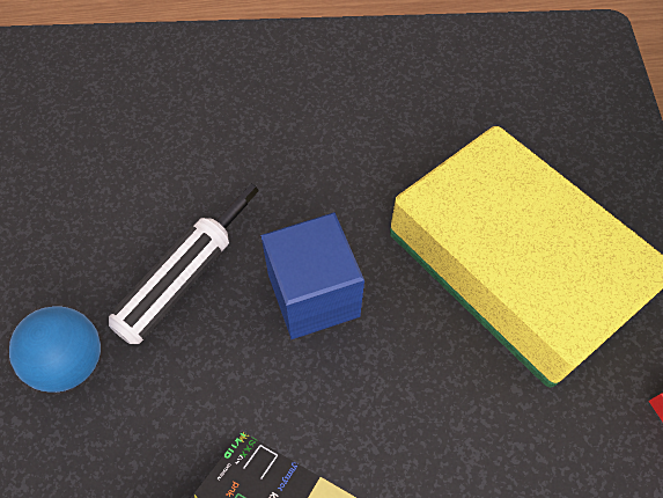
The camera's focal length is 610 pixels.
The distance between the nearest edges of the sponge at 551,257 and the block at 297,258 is 3.2 cm.
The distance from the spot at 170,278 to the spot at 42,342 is 6.5 cm.
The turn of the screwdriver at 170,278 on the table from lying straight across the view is 55 deg.
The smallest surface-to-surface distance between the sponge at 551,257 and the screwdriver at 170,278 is 7.3 cm.
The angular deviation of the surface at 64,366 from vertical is 34 deg.
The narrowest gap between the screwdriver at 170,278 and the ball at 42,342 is 0.6 cm.
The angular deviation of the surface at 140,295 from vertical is 83 deg.
